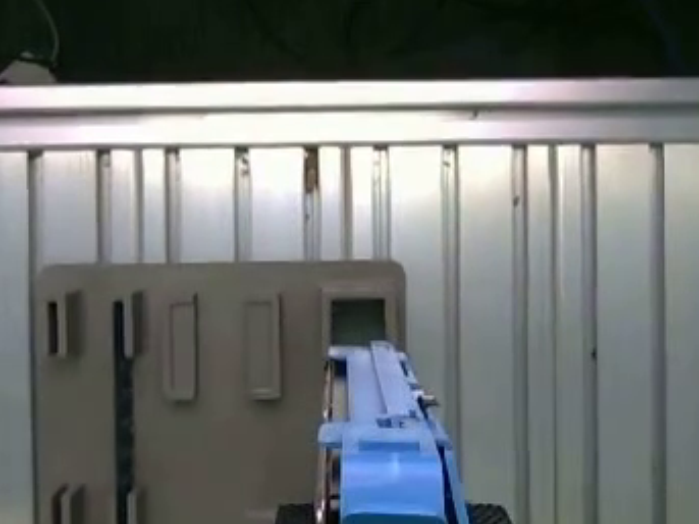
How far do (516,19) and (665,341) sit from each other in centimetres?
92.1

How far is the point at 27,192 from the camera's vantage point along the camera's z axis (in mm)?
457

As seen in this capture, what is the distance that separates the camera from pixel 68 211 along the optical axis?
458 mm

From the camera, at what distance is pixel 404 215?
1.519 ft

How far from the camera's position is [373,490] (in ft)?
0.438

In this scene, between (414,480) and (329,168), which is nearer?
(414,480)

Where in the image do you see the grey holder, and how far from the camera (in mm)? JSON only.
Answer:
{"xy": [196, 427], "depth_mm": 455}

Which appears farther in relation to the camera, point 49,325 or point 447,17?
point 447,17

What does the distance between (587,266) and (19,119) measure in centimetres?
33.7

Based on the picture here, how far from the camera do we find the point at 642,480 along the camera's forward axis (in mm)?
470

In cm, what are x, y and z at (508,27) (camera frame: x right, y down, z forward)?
(25.2, -37.3, 127.8)

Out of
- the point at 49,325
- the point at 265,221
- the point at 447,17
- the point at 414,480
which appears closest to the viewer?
the point at 414,480

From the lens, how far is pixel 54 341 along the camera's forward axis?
0.433m

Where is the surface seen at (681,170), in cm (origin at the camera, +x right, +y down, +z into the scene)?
(19.0, -5.3, 46.4)

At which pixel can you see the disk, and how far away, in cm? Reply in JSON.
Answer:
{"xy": [388, 427], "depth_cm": 16.4}

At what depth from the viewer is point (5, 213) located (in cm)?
45.7

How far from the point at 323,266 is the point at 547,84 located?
16.4 centimetres

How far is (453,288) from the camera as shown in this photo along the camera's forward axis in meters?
0.469

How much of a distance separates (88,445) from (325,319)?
6.19 inches
